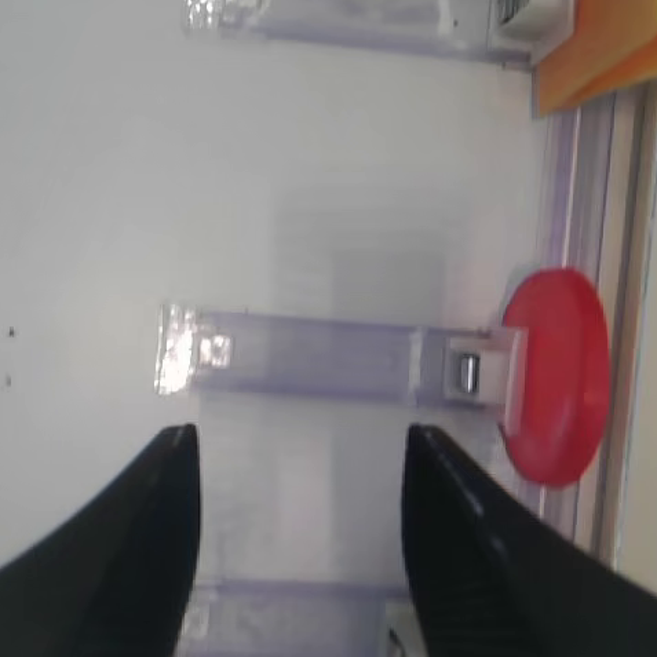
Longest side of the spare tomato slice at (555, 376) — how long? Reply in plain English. The object referred to as the spare tomato slice at (555, 376) is roughly 79 mm long.
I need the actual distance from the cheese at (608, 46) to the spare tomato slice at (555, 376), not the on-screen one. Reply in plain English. The direct distance between the cheese at (608, 46) and the spare tomato slice at (555, 376) works out to 116 mm.
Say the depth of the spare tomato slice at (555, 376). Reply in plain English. The camera is separated from the spare tomato slice at (555, 376) by 239 mm.
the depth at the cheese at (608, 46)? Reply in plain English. Along the camera's viewing axis, the cheese at (608, 46) is 236 mm out.
